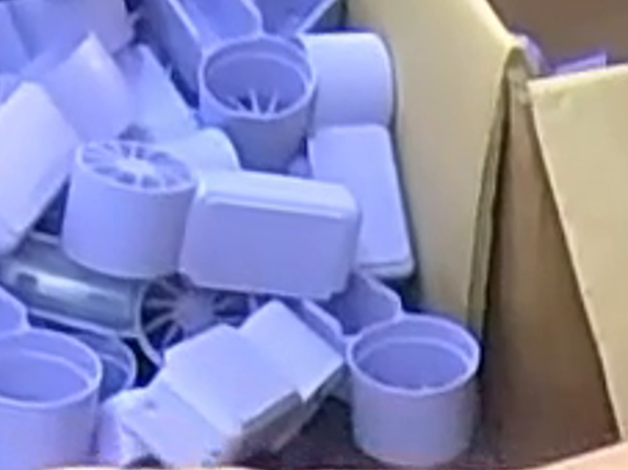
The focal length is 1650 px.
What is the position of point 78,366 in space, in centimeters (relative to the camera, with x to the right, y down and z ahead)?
(-6.9, 3.9, 48.1)

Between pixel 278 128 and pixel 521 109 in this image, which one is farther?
pixel 278 128

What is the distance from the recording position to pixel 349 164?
22.75 inches

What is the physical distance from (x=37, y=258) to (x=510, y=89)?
6.48 inches

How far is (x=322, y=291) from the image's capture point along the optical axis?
0.528 meters

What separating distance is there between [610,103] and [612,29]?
777mm

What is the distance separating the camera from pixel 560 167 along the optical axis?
456 millimetres

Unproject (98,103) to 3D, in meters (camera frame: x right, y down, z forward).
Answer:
(-0.069, -0.042, 0.529)

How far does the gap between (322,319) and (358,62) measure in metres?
0.106

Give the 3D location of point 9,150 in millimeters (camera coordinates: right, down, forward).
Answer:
(-93, -26, 500)

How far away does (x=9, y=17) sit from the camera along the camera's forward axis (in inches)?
22.52

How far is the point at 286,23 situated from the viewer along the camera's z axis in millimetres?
672

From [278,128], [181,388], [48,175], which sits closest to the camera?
[181,388]

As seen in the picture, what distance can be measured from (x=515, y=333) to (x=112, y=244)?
0.135m

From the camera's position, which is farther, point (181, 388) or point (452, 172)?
point (452, 172)

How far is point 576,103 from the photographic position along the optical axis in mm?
460

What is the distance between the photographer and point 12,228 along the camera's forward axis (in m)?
0.490

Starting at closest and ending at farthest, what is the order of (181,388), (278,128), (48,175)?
1. (181,388)
2. (48,175)
3. (278,128)

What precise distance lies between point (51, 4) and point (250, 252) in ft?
0.391

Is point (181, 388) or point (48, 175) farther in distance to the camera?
point (48, 175)

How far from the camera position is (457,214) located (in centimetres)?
52.7

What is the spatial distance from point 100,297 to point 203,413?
11.3 centimetres

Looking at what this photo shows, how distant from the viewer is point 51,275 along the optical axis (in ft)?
1.779
